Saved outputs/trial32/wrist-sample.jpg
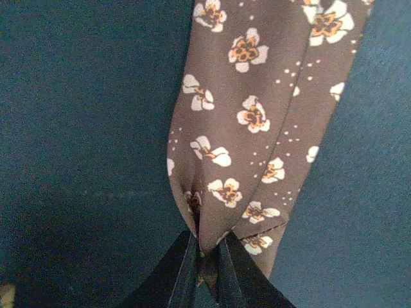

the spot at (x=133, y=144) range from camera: 9.4 centimetres
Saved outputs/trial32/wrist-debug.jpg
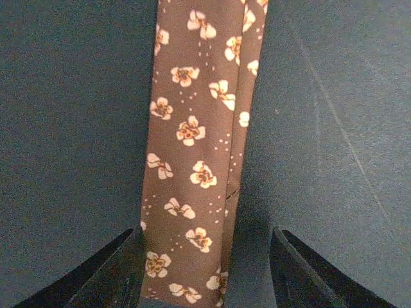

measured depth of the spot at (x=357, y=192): 9.6 centimetres
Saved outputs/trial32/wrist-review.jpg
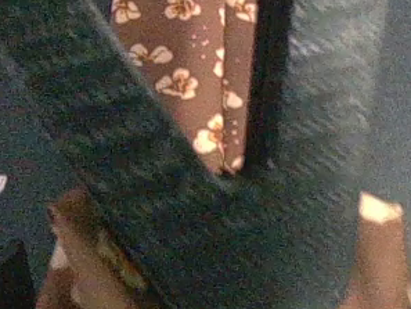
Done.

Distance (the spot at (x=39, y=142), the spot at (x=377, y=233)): 10.6 centimetres
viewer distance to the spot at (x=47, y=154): 14.2 centimetres
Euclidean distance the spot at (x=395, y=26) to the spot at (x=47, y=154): 10.0 centimetres
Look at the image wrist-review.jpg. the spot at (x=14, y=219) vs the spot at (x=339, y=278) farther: the spot at (x=14, y=219)
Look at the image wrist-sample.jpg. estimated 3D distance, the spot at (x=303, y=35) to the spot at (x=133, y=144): 6.6 centimetres
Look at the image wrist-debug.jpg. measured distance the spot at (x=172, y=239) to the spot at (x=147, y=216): 1.3 centimetres
